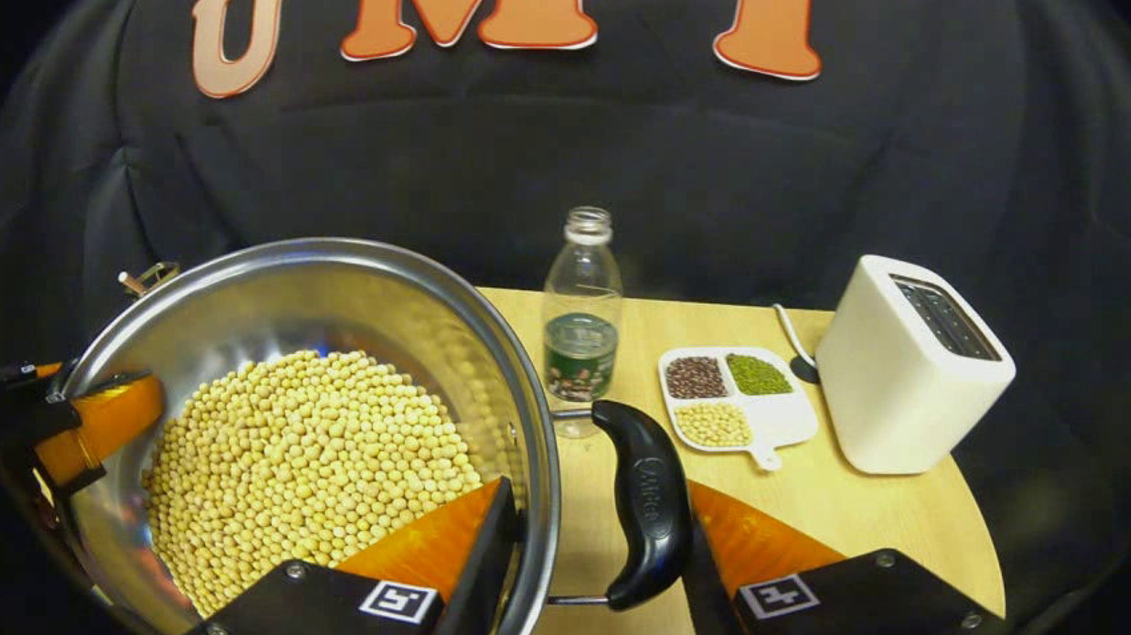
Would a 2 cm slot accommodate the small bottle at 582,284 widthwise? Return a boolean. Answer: False
